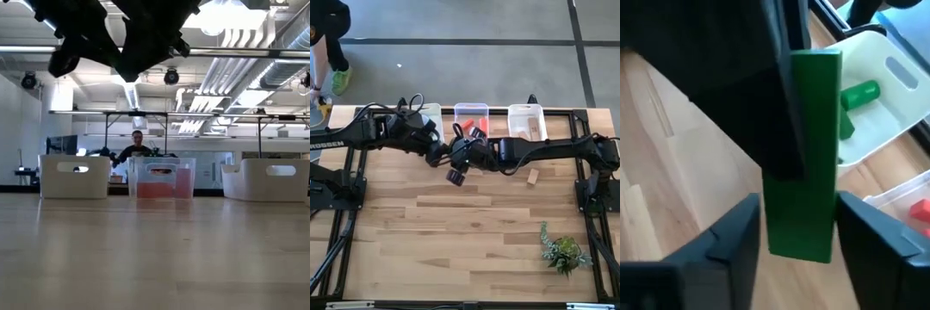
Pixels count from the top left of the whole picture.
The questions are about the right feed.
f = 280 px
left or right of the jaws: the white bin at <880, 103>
I'd say right.
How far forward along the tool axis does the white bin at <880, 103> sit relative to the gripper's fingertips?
About 33.3 cm along the axis.
